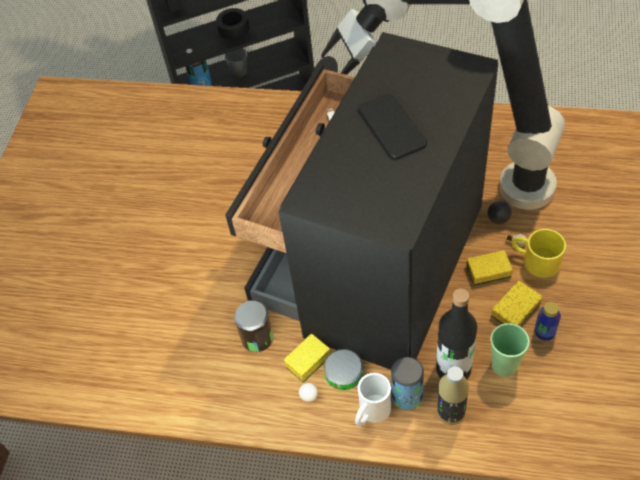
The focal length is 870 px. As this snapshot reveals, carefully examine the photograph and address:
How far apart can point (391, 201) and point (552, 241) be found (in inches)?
23.80

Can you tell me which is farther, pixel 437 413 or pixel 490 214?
pixel 490 214

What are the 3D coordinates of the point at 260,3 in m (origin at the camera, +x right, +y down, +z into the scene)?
(-0.262, -1.043, 3.848)

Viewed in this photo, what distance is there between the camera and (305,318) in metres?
1.872

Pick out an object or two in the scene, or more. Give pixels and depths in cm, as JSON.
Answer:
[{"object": "sponge", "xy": [489, 267], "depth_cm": 199.0}, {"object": "cup", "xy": [510, 345], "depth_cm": 186.0}]

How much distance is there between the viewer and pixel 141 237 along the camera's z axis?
2.155 metres

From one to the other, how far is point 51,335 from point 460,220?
968 mm

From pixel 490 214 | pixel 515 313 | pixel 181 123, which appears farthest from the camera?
pixel 181 123

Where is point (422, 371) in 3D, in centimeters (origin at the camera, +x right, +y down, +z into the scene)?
(20.6, 26.4, 175.3)

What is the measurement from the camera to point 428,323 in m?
1.910

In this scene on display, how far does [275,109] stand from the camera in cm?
237.1

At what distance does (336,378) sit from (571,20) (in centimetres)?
237.4

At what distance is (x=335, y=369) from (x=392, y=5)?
2.687ft

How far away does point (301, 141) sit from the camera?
1.904 m

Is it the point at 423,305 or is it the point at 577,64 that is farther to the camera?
the point at 577,64

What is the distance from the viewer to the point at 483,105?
1.727 meters

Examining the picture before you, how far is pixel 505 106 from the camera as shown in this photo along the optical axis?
2311 millimetres

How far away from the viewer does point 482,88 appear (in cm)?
170.8
